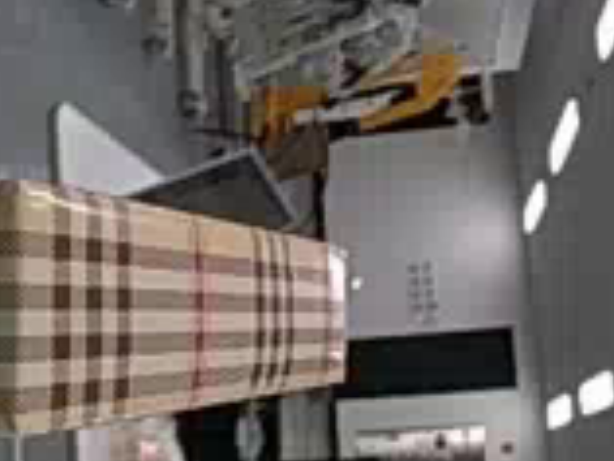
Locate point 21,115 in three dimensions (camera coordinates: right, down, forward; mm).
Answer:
(-919, -367, 2752)

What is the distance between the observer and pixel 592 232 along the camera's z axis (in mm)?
7234

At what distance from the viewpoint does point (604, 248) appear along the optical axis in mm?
6852

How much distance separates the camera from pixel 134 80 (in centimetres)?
386.7

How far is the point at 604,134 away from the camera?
6.619 m

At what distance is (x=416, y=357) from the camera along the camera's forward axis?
1065.7cm

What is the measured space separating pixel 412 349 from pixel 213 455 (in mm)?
9425

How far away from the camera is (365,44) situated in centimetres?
538.1

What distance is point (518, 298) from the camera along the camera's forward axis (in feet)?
34.739

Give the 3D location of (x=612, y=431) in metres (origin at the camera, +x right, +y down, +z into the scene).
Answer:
(2.503, 1.662, 6.889)

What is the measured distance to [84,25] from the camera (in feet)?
10.931

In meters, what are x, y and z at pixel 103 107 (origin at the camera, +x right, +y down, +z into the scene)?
(-0.822, -0.492, 3.467)

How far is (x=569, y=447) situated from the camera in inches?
349.97
